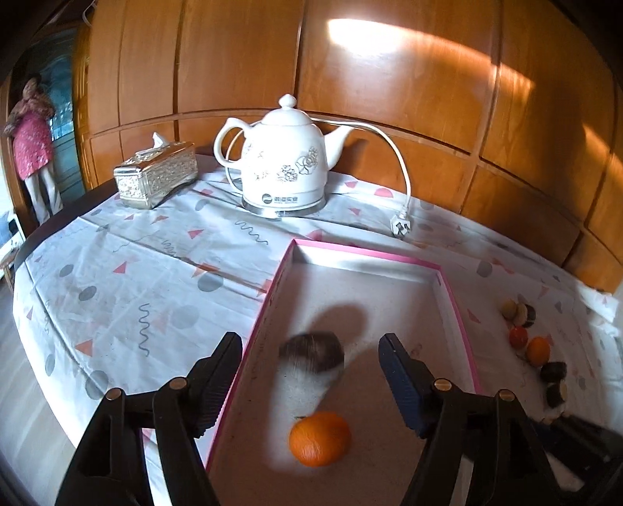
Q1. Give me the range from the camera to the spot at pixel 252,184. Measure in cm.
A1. 35.8 cm

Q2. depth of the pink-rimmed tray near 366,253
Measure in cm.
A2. 27.2 cm

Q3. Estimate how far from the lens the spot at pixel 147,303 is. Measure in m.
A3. 0.219 m

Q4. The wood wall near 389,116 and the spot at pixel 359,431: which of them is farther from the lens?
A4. The wood wall near 389,116

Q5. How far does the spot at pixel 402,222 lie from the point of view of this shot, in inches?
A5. 14.2 in

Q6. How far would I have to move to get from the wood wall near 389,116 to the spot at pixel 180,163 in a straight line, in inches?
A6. 17.2 in

